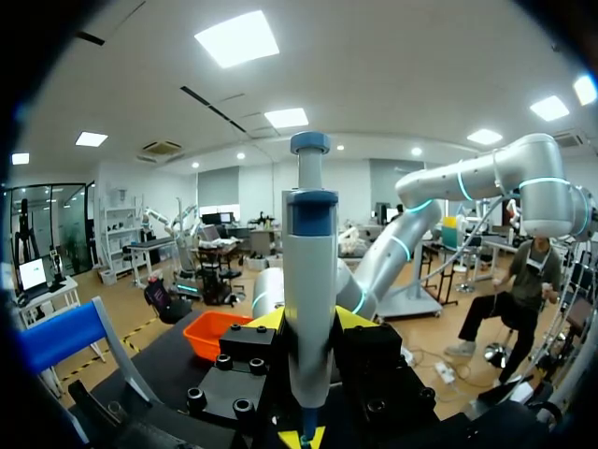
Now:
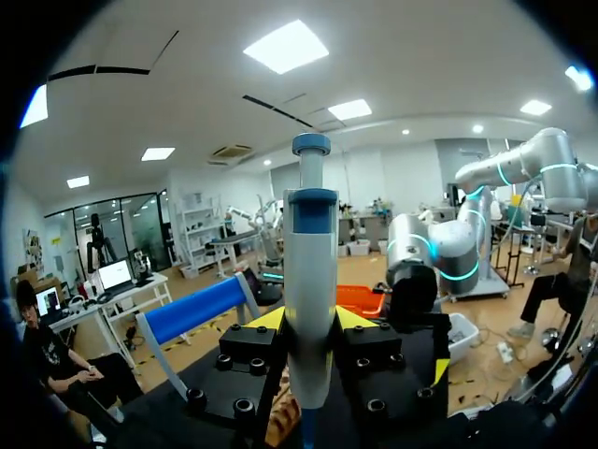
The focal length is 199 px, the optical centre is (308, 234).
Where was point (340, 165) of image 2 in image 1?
[268, 175]
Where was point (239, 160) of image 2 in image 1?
[168, 159]
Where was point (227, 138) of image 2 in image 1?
[159, 133]
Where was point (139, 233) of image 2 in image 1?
[65, 227]
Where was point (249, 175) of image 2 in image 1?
[175, 176]
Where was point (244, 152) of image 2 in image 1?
[173, 151]
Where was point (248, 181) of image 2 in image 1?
[174, 182]
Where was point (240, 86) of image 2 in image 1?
[181, 77]
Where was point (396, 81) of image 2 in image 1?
[342, 94]
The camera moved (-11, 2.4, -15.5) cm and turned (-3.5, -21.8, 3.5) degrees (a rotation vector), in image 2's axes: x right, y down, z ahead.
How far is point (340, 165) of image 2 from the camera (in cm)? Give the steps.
Same point in image 1: (268, 175)
Lens distortion: small
Corrected for the turn = (268, 175) rotated by (3.5, 21.8, -3.5) degrees = (341, 162)
Disparity in y = 162 − 165 = -3 px, too small to triangulate
Depth by eye ≈ 532.6 cm
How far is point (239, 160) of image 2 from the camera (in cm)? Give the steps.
Same point in image 1: (168, 159)
Lens distortion: too large to triangulate
Depth by eye ≈ 472.0 cm
